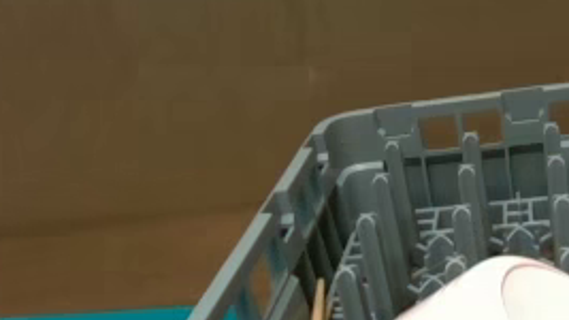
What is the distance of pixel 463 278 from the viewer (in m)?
0.246

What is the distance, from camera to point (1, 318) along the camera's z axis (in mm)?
585

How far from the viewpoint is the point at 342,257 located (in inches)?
18.97

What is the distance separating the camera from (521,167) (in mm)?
488

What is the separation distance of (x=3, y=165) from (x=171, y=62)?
0.213m

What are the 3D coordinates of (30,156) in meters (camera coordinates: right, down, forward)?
(-0.235, -0.001, 0.711)

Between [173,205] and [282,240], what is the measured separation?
12.41 inches

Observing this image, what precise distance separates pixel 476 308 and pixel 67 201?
1.855 feet

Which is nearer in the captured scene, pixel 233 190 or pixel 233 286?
pixel 233 286

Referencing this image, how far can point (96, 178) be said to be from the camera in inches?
27.55

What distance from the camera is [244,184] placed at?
66.1cm

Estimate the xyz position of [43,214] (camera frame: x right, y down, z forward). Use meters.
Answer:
(-0.233, 0.056, 0.734)

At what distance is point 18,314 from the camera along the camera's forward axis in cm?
58.1

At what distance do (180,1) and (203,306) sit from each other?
36.3 cm

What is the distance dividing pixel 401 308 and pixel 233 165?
0.278 meters

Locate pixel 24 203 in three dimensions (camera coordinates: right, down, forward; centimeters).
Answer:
(-25.1, 4.5, 73.6)

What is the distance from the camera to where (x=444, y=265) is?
0.439 m

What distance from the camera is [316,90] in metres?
0.608

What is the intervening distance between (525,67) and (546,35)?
3.1 centimetres
